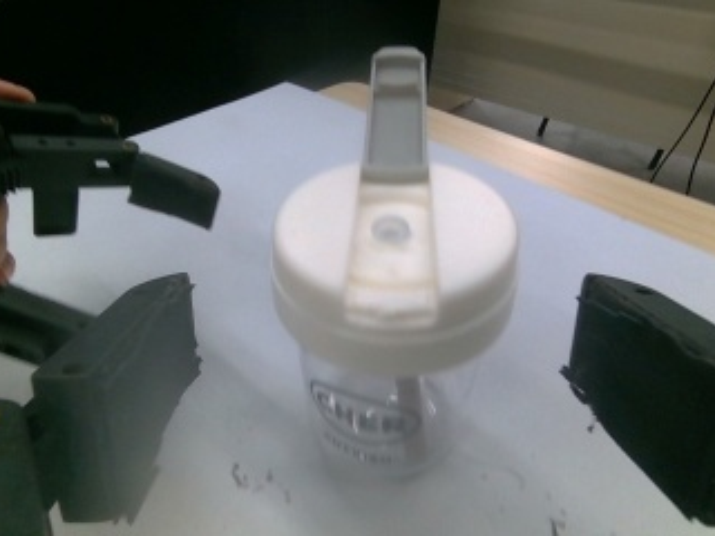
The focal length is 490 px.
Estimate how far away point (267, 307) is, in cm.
28.8
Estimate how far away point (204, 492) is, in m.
0.205
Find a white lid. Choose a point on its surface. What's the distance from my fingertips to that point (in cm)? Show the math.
Where the fingertips would meet: at (377, 304), depth: about 11.2 cm
White lid: at (396, 228), depth: about 14.9 cm
Ahead = object depth - fingertip depth = 14.9 - 11.2 = 3.7 cm
Right of the fingertips: about 0.9 cm
Down from the fingertips: about -2.1 cm
Distance = sqrt(ahead^2 + right^2 + down^2) = sqrt(3.7^2 + 0.9^2 + (-2.1)^2) = 4.3 cm
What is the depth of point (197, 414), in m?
0.234
